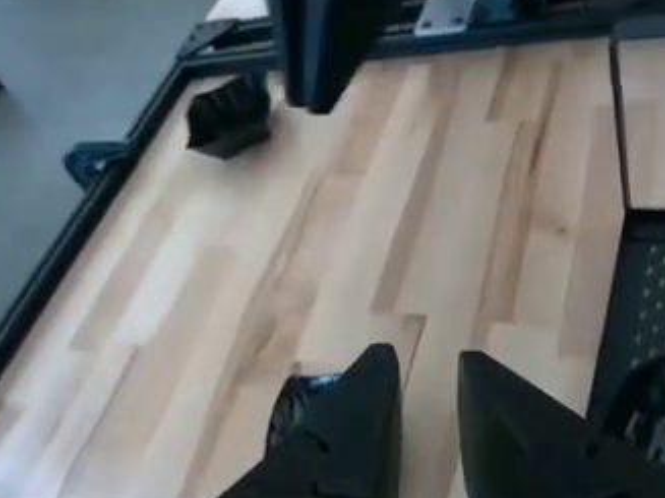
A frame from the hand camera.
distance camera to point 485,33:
57 centimetres
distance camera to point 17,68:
316 centimetres
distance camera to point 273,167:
60 centimetres
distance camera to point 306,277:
50 centimetres
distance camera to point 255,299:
51 centimetres
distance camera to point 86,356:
54 centimetres
